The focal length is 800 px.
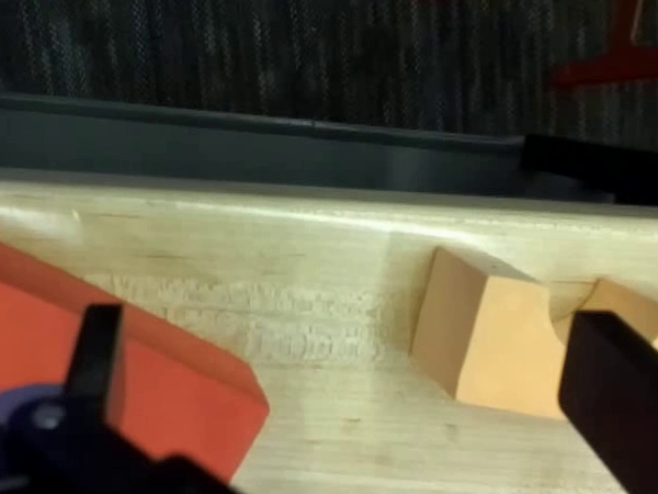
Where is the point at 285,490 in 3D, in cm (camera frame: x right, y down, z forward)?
(-1.5, 8.2, 27.3)

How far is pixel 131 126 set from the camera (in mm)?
1126

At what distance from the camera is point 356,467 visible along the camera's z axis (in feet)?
0.910

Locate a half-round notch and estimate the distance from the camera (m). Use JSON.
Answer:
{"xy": [501, 347], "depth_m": 0.234}

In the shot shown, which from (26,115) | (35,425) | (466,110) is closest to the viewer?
(35,425)

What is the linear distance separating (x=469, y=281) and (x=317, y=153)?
0.978 meters

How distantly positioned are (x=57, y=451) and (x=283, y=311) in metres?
0.160

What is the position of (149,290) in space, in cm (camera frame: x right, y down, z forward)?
(-5.6, 1.4, 24.8)

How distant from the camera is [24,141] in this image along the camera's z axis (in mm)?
1092

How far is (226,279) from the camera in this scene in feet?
0.830

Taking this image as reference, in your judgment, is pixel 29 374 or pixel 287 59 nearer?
pixel 29 374

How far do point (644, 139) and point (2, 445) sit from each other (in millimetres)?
1387

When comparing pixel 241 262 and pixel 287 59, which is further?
pixel 287 59

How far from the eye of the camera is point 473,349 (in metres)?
0.233

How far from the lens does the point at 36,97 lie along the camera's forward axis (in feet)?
3.645

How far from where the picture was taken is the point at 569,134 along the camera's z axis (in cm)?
135.1

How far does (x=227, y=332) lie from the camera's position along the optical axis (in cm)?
25.7

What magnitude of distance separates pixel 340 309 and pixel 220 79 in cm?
98.5
